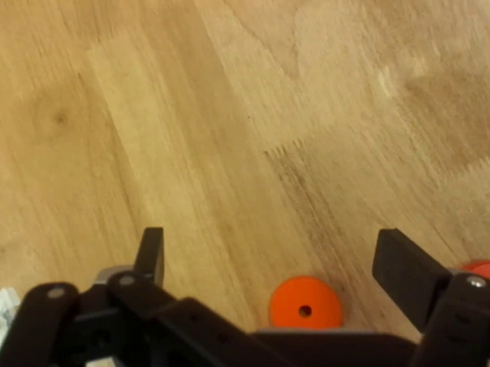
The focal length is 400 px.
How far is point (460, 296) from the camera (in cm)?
10.5
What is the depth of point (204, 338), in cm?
8.4
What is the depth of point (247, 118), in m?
0.237
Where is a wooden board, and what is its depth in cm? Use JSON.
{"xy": [275, 127], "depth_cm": 23.3}
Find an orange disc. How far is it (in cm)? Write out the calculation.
Position in the image: (303, 303)
Edge pixels: (270, 302), (340, 302)
Size in the image = 340 - 270 = 70 px
Real size: about 3.7 cm
Depth = focal length * real size / size in the image = 400 * 3.7 / 70 = 21.1 cm
